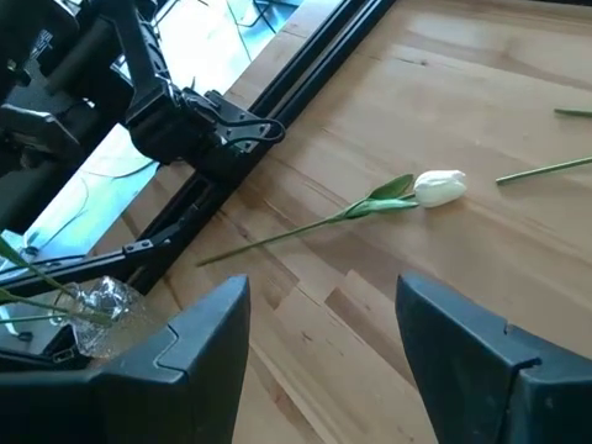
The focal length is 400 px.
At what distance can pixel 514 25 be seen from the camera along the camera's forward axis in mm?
446

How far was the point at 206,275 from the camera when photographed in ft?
1.666

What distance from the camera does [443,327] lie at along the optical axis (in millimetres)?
80

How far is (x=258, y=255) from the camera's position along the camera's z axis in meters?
0.480

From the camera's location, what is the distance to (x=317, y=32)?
586mm

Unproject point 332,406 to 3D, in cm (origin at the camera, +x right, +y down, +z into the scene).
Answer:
(3.2, 16.5, 35.6)

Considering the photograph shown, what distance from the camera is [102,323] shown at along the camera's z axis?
439 mm

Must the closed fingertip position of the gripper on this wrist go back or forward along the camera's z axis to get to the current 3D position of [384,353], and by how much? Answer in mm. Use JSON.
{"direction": "forward", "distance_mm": 246}

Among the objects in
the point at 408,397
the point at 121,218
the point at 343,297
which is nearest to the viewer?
the point at 408,397

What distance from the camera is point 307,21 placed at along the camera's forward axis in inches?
24.83

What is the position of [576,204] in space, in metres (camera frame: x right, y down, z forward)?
(0.233, -0.015, 0.332)

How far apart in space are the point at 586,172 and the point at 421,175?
0.444ft

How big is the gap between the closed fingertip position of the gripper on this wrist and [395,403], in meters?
0.269

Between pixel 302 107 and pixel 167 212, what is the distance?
243 mm

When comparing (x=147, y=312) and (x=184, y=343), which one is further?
(x=147, y=312)

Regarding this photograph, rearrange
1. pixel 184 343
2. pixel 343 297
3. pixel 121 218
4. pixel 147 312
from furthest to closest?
1. pixel 121 218
2. pixel 147 312
3. pixel 343 297
4. pixel 184 343

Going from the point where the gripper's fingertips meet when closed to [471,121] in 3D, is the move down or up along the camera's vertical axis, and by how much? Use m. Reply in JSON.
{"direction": "up", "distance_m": 0.124}

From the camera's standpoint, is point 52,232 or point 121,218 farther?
point 52,232

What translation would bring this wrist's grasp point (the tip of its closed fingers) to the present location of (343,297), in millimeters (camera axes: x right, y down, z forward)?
(37, 57, 290)

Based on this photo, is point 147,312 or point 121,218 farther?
point 121,218

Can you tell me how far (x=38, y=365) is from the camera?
49.9cm

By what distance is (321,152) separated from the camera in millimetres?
507

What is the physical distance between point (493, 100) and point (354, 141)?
155 millimetres

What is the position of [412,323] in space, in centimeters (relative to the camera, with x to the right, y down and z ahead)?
(2.7, 2.4, 9.4)

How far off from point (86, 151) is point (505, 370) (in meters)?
0.876

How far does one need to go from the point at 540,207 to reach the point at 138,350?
369 millimetres

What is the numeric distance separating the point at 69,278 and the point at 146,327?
104 millimetres
